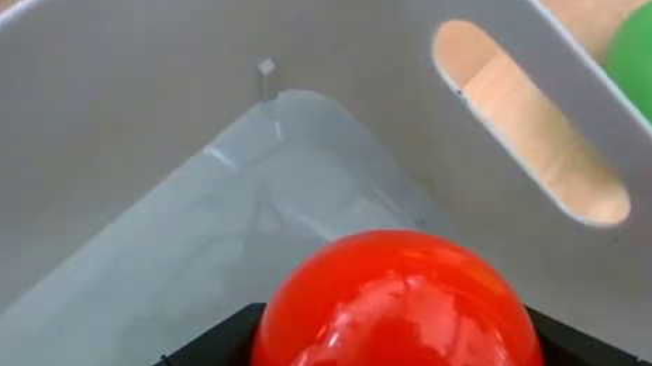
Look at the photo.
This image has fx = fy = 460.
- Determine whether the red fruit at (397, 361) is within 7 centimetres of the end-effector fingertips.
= yep
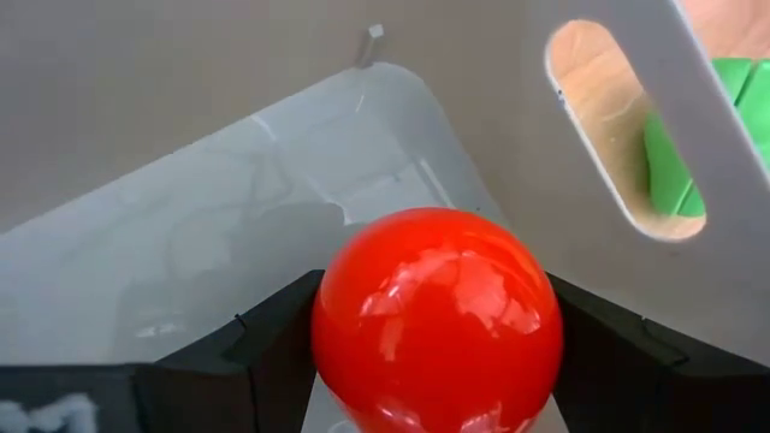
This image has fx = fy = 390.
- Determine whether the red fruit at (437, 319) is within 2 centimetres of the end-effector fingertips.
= nope
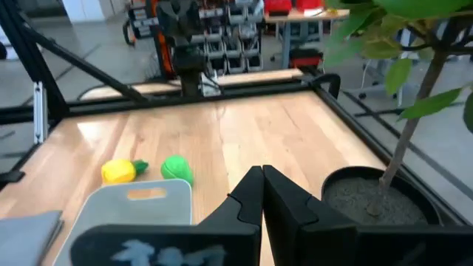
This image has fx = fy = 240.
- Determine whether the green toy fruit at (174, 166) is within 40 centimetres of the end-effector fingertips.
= yep
